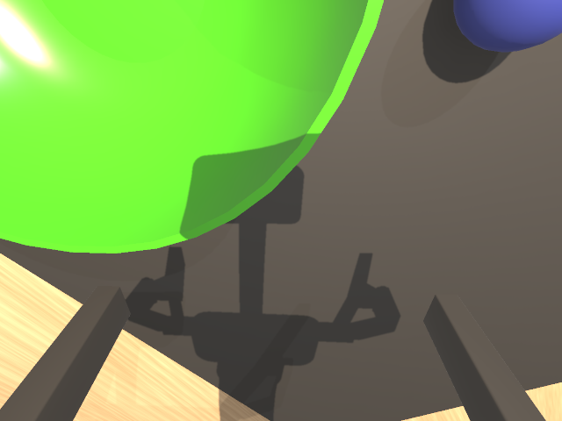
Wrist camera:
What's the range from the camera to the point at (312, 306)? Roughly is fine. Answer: roughly 21 cm
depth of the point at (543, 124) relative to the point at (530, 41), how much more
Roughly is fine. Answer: roughly 4 cm
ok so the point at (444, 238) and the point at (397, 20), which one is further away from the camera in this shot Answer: the point at (444, 238)
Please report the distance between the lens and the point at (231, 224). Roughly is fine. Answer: roughly 17 cm
